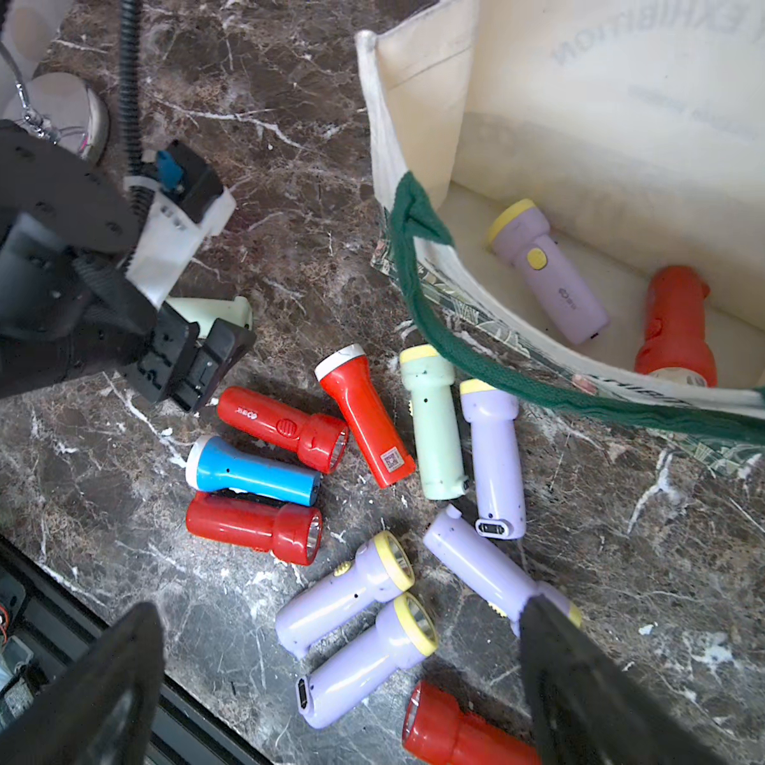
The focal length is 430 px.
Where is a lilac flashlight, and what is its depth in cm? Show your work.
Pixel: (399, 641)
Edges: (298, 706), (428, 616)
Apparent span = sqrt((428 - 298)^2 + (706 - 616)^2) = 158 px
Real span: about 12.4 cm
Depth = focal length * real span / apparent span = 430 * 12.4 / 158 = 33.7 cm
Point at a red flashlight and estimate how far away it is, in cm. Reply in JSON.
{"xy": [445, 737], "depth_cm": 31.4}
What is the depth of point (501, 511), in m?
0.335
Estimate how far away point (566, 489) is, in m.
0.360
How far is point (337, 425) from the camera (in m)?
0.371
